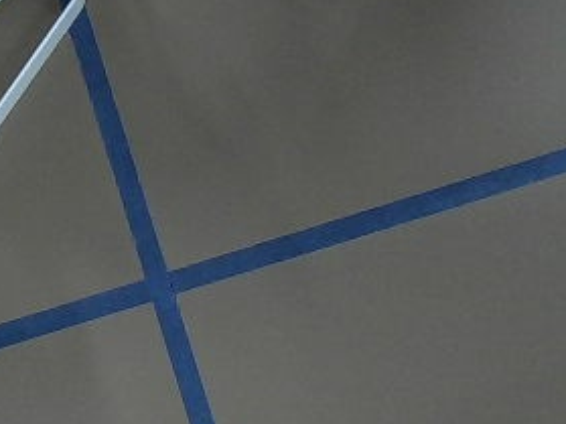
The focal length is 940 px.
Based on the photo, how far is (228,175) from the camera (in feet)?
1.319

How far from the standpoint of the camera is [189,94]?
406 mm

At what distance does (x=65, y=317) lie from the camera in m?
0.389

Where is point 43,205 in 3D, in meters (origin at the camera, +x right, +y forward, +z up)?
(-0.102, 0.395, 0.003)

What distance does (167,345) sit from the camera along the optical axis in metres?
0.390

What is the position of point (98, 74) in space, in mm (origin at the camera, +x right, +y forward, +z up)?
(-79, 404, 59)

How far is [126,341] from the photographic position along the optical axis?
389 millimetres

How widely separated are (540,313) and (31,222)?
0.215 metres

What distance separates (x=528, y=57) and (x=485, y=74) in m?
0.019

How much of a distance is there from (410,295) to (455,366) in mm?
34

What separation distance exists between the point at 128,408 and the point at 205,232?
0.266 ft

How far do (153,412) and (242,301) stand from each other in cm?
6.0

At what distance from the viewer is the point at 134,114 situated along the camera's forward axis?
0.403 meters

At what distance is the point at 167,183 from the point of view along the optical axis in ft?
1.312

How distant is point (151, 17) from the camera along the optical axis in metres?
0.409

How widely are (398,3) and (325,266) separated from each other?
11.6cm

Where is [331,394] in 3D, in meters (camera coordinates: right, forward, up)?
(0.020, 0.392, -0.076)

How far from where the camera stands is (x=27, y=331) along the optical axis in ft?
1.269
